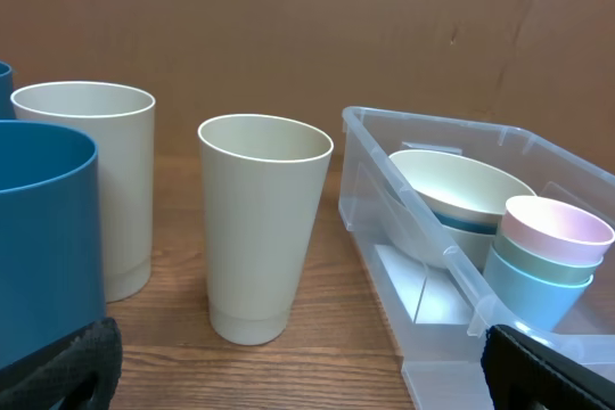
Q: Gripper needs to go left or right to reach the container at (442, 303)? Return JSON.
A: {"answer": "right"}
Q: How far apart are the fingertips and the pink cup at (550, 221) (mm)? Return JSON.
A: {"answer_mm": 302}
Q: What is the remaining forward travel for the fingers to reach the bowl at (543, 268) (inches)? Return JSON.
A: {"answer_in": 6.2}
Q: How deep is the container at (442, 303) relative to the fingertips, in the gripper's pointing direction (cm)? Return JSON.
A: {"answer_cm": 11.7}
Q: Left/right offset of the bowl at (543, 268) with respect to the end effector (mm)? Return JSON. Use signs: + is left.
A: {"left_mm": -180}
